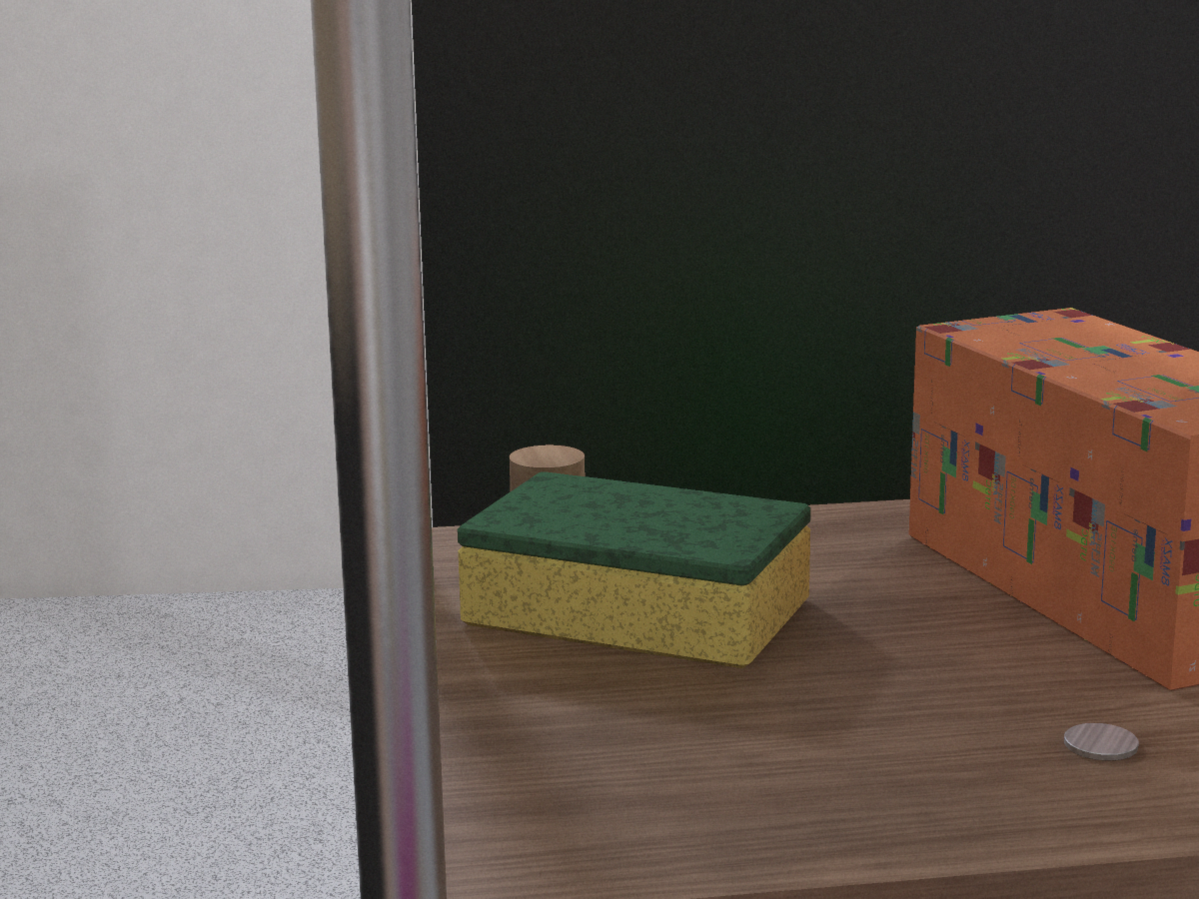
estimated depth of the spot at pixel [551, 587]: 23.0 inches
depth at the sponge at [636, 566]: 22.5 inches
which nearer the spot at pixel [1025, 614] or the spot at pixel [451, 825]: The spot at pixel [451, 825]
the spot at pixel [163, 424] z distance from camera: 144.5 inches
